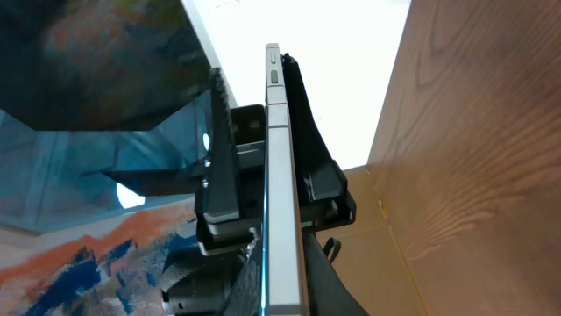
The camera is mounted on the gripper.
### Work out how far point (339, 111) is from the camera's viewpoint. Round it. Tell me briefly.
About 72 centimetres.

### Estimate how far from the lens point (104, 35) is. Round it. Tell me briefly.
Close to 151 centimetres.

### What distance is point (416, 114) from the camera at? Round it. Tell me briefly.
56 centimetres.

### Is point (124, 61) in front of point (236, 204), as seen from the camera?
No.

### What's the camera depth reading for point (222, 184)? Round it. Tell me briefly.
Close to 15 centimetres.

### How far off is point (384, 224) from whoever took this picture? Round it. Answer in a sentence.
The depth is 92 centimetres.

